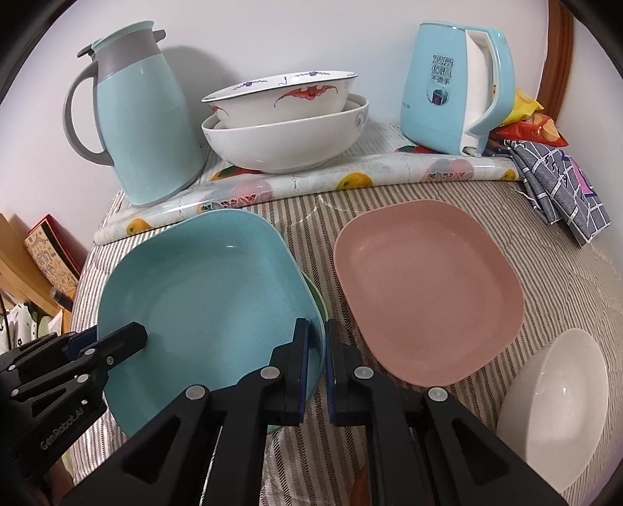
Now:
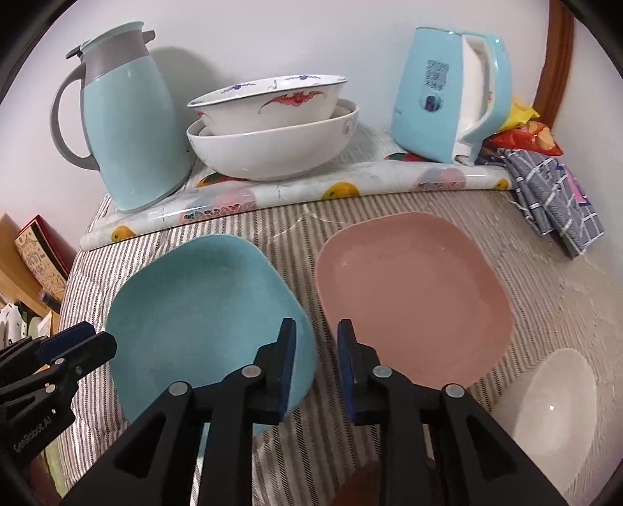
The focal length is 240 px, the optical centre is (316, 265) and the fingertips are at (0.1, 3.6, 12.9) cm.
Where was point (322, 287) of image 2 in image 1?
[340, 272]
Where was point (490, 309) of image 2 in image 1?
[500, 293]
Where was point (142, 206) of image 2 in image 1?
[157, 200]
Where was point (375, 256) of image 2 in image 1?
[390, 242]
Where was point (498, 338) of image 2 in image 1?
[509, 322]
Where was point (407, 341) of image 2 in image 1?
[423, 324]
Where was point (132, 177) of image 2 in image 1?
[146, 172]
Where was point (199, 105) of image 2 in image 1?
[213, 100]
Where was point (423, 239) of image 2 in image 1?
[435, 226]
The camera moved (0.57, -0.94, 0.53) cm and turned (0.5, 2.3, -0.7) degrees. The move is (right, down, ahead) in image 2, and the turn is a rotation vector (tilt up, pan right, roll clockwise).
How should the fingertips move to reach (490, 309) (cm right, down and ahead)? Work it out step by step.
Same point in image 1: (500, 293)
Lens distortion: too large to triangulate
Depth ≈ 15.5 cm
Right of the camera ≈ 14.1 cm
Down from the camera ≈ 3.6 cm
Offset = (right, down, depth) - fingertips = (14.1, 3.6, 15.5) - (0.1, 3.6, 12.9) = (14.0, 0.0, 2.6) cm
Between the fingers? no
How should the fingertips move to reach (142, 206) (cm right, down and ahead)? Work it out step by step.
Same point in image 1: (157, 200)
Lens distortion: too large to triangulate
Depth ≈ 23.4 cm
Right of the camera ≈ -21.6 cm
Down from the camera ≈ -7.3 cm
Offset = (right, down, depth) - fingertips = (-21.6, -7.3, 23.4) - (0.1, 3.6, 12.9) = (-21.7, -10.9, 10.5) cm
Between the fingers? no
